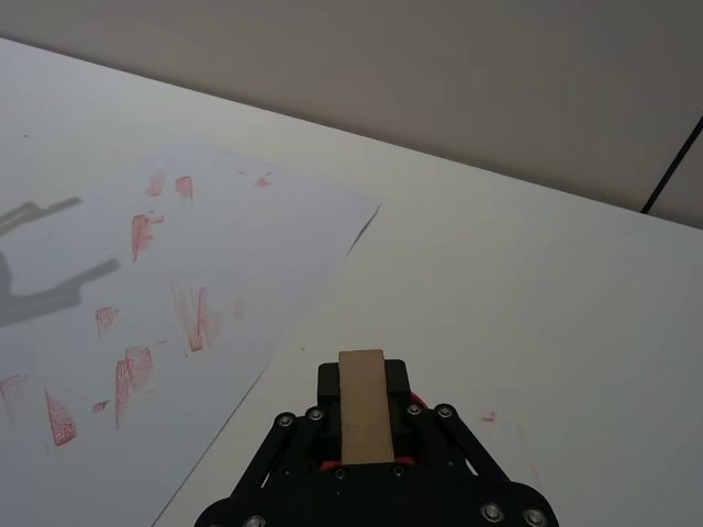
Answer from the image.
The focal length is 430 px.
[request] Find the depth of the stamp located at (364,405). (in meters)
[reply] approx. 0.150 m
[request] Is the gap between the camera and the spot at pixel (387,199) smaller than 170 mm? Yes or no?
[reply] no
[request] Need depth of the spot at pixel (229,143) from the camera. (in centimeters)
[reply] approx. 37.9 cm
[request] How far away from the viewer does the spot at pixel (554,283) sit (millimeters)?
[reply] approx. 273 mm
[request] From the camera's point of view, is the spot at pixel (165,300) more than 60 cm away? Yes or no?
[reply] no
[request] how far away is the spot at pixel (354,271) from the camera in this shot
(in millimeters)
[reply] approx. 282 mm
